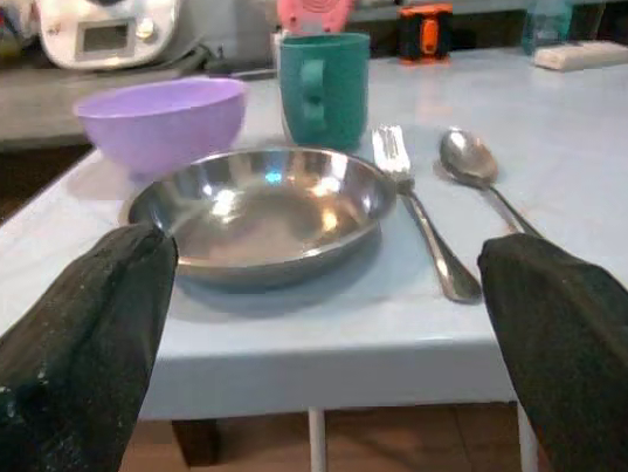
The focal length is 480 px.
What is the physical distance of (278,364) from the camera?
206 mm

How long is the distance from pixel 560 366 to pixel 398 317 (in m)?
0.15

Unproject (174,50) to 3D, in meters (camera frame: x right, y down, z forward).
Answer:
(-0.286, -0.380, 0.967)

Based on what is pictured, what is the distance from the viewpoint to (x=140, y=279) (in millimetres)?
82

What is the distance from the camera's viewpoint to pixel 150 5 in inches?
35.65

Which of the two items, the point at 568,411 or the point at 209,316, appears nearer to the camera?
the point at 568,411

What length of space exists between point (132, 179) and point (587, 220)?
34.2 centimetres

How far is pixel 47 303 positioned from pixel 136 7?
3.282 feet

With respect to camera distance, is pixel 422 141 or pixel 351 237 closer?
pixel 351 237

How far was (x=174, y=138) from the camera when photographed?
35.1 centimetres

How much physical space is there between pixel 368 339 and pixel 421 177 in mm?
189

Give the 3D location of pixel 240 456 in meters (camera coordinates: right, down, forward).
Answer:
(-0.151, 0.450, 0.975)

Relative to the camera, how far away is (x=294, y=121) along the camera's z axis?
392 mm

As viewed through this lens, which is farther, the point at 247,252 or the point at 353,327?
the point at 247,252

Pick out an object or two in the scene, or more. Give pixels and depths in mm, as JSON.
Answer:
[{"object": "spoon", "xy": [471, 169], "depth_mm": 344}, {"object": "steel plate", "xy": [261, 213], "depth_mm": 317}, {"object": "fork", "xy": [420, 209], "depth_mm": 309}, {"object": "purple bowl", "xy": [161, 121], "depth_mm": 337}, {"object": "teal mug", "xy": [325, 88], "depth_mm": 369}]

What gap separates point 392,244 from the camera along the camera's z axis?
0.28 metres

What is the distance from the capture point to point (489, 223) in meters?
0.29

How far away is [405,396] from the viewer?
0.21 metres
